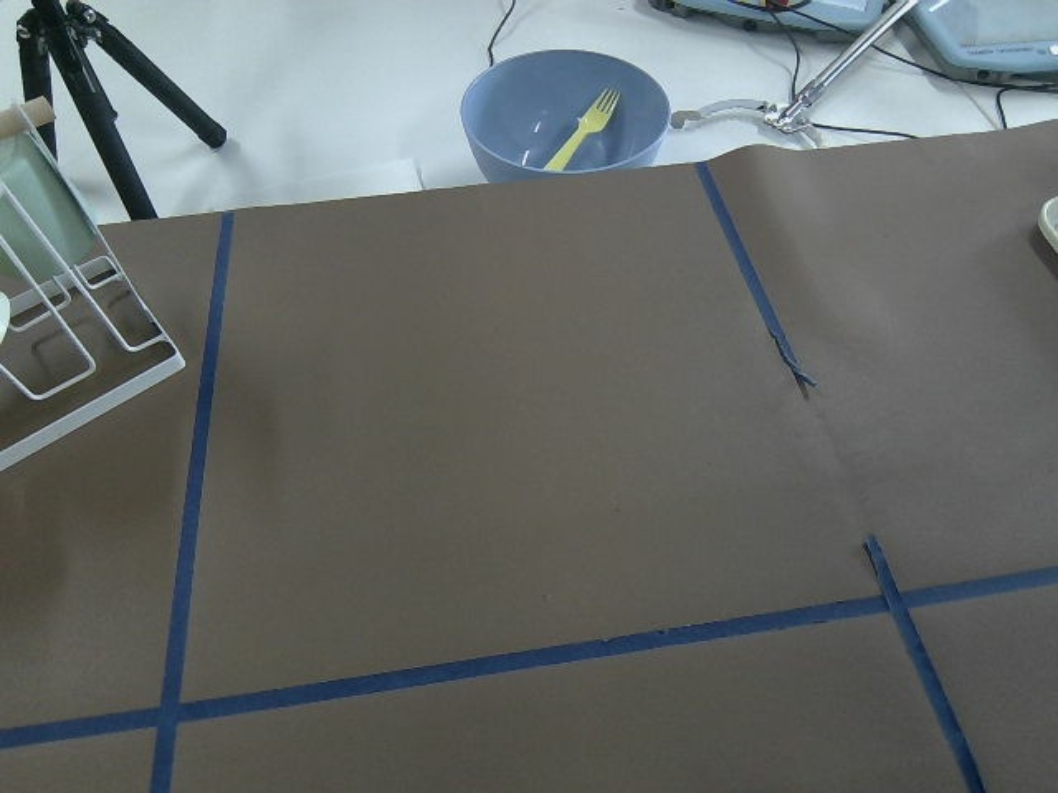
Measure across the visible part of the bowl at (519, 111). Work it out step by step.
Real span ≈ 19.5 cm
Edge pixels: (463, 123), (667, 100)
Apparent span = √((667 − 463)² + (123 − 100)²) = 205 px
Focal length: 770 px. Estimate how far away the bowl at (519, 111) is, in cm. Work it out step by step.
Distance = focal length × real span ÷ apparent span = 770 × 19.5 ÷ 205 = 73.2 cm
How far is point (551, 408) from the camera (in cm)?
51.3
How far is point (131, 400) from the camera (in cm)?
52.0
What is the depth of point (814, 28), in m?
0.931
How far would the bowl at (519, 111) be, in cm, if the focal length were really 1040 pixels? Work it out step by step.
Distance = focal length × real span ÷ apparent span = 1040 × 19.5 ÷ 205 = 98.9 cm
